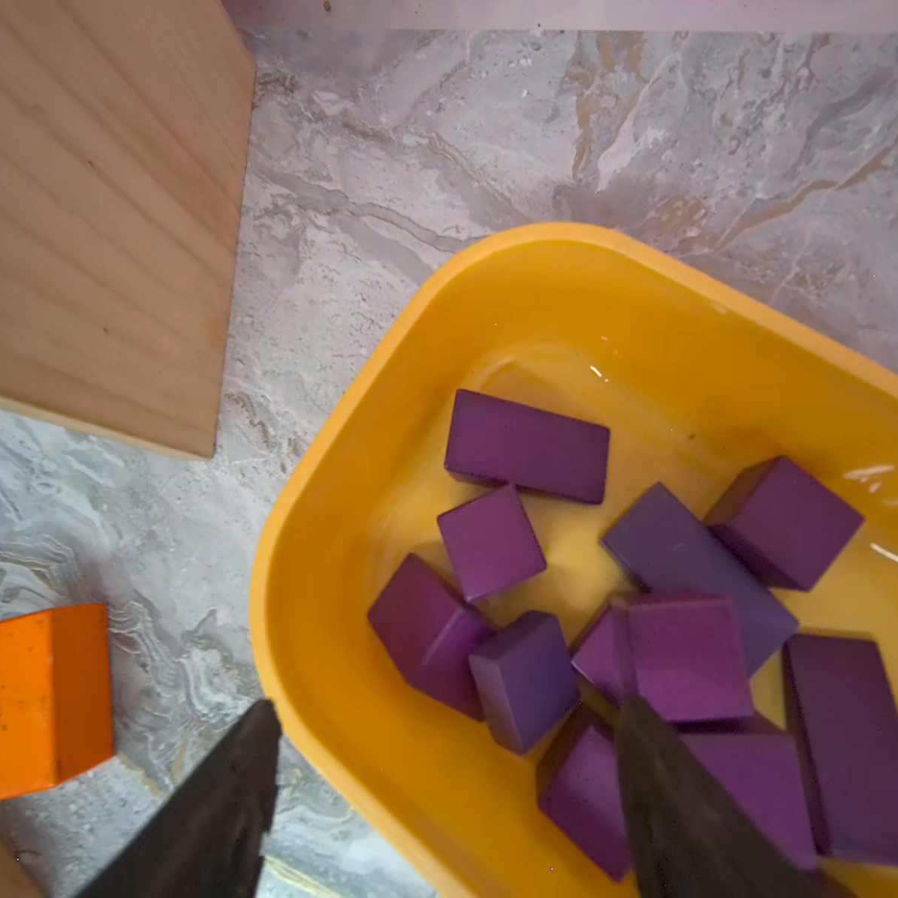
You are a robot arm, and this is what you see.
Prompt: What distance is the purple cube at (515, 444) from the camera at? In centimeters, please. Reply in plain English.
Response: In this image, the depth of the purple cube at (515, 444) is roughly 18.9 centimeters.

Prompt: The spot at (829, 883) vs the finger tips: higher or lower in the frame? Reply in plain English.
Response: The spot at (829, 883) is lower in the frame.

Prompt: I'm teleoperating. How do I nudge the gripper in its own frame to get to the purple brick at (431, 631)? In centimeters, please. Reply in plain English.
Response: The hand-frame displacement from the fingertips to the purple brick at (431, 631) is 0.3 centimeters left, 4.3 centimeters down and 6.4 centimeters forward.

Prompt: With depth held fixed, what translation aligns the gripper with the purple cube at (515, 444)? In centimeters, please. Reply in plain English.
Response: You point straight at the purple cube at (515, 444) after moving 2.8 centimeters right and 0.2 centimeters up.

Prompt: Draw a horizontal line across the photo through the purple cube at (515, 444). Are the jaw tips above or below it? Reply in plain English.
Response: The jaw tips appear below the purple cube at (515, 444) in the photo.

